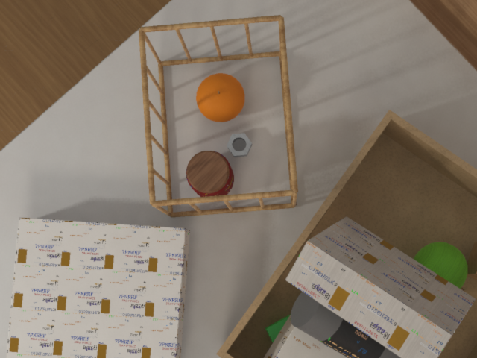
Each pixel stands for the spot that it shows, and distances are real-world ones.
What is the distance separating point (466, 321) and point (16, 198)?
26.69 inches

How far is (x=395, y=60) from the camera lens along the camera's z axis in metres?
1.459

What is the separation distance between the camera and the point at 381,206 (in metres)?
1.434

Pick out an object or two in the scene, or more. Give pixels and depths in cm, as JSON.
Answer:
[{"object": "jar", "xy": [209, 174], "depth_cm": 135.6}, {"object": "box", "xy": [380, 290], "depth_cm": 117.6}]

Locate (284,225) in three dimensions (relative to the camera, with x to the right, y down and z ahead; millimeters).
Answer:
(67, 68, 1440)

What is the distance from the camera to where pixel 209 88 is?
140.4 centimetres

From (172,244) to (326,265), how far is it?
0.886ft

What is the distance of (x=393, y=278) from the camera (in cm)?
122.4

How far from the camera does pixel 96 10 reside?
2.208 metres

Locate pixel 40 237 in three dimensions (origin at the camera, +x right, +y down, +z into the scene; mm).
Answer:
(-278, 82, 1390)

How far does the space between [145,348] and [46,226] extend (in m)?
0.221

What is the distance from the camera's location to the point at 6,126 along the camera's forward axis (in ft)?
7.182

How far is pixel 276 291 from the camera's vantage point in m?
1.427

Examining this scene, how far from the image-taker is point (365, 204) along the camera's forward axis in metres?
1.435

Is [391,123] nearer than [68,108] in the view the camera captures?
Yes

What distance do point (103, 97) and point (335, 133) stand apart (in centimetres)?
34.9

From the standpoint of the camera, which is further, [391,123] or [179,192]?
[179,192]

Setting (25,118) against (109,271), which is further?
(25,118)
